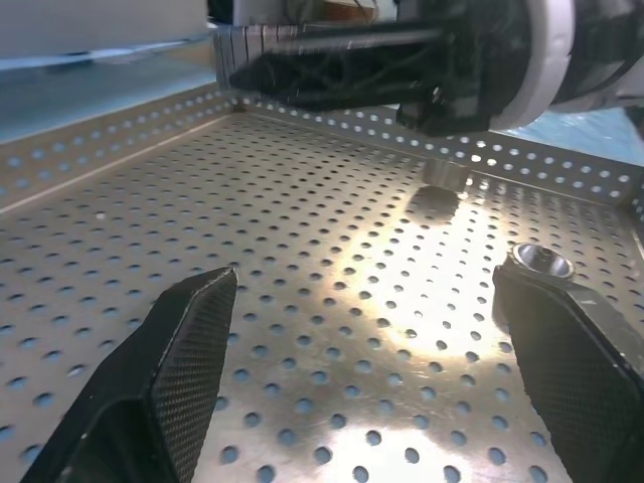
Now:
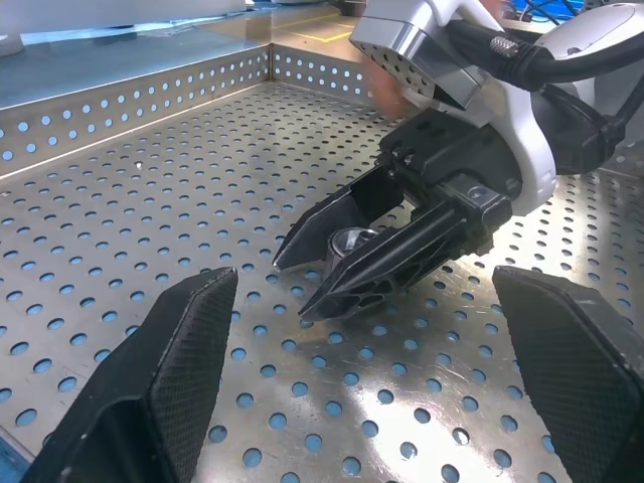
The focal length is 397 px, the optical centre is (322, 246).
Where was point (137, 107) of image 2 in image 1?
[99, 147]
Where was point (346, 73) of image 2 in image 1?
hidden
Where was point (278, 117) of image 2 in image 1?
[250, 152]
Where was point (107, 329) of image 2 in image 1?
hidden
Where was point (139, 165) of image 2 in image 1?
[103, 214]
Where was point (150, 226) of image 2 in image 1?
[120, 288]
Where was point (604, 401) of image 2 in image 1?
on the gripper
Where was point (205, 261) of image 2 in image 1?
hidden
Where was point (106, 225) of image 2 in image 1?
[68, 290]
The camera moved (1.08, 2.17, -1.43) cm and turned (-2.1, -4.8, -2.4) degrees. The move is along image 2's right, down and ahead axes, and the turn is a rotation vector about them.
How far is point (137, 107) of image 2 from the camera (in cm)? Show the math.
Same point in image 1: (99, 147)
Lens distortion: small
With the camera's turn undone = (99, 147) rotated by (2.1, 4.8, 2.4) degrees = (143, 128)
Disparity in y = 128 - 107 = 21 px
Pixels from centre = 128 - 246 = -118 px
Depth = (focal length · move down - pixels from centre · move ahead) / disparity = (397 · 2.17 - (-118) · (-1.43)) / 21 = (861.49 - 168.74) / 21 = 692.75 / 21 = 33.0 cm
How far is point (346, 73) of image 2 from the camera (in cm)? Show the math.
Same point in image 1: hidden, so can't triangulate
Depth by eye ≈ 41.7 cm
